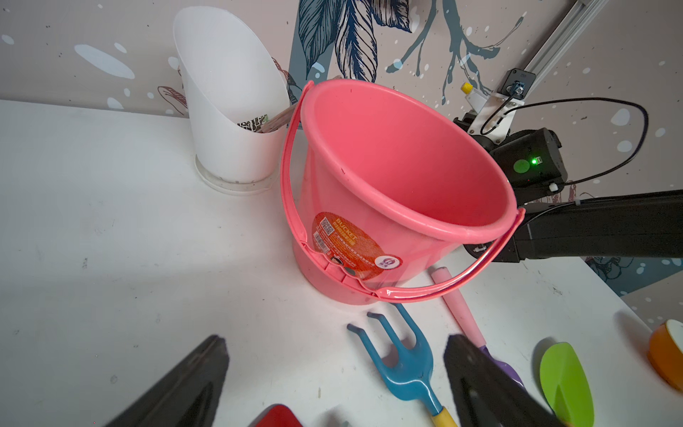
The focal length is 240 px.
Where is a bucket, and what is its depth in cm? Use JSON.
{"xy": [364, 218], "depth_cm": 18.1}
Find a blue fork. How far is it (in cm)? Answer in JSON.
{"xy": [406, 378], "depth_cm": 24.2}
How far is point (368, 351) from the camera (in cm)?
26.7
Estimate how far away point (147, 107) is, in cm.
42.0
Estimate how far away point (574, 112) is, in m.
0.61
